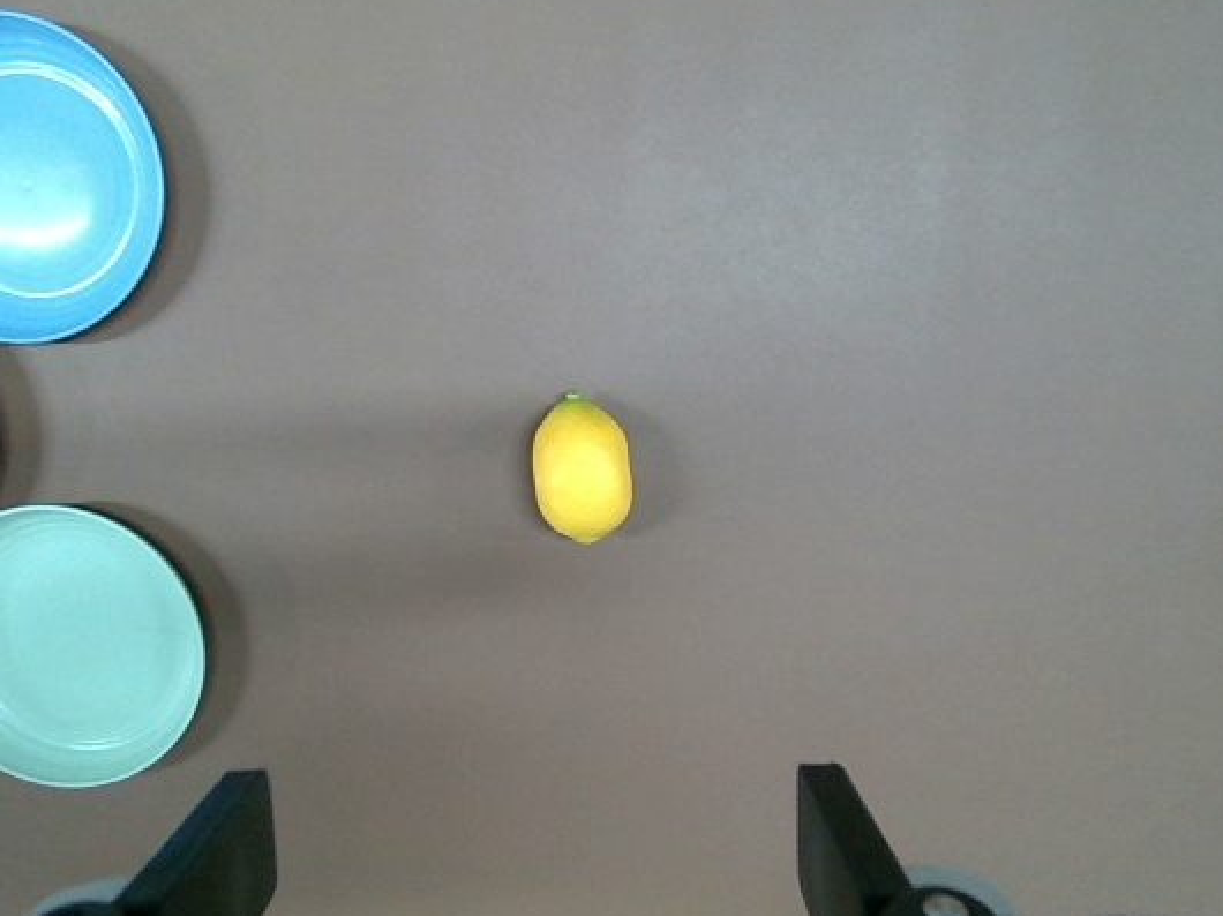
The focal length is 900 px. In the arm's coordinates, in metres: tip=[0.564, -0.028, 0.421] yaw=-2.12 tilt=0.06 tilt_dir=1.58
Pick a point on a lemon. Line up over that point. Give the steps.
Lemon: pixel (582, 462)
Where the gripper would land: (604, 463)
Gap right in the image ≈ -0.013 m
Gap up in the image ≈ 0.000 m
Image right, in the arm's axes = (cos(yaw), sin(yaw)) = (cos(-2.12), sin(-2.12)) = (-0.522, -0.853)
Image up, in the arm's axes = (-sin(yaw), cos(yaw)) = (0.853, -0.522)
Move = gap right × image right + gap up × image up = -0.013 × (-0.522, -0.853) + 0.000 × (0.853, -0.522) = (0.007, 0.011) m
Target = tip + move = (0.564, -0.028) + (0.007, 0.011) = (0.571, -0.017) m
Distance to move = √(0.007² + 0.011²) = 0.013 m
Lined up before the move (within 0.02 m)? 0.013 < 0.02, so yes
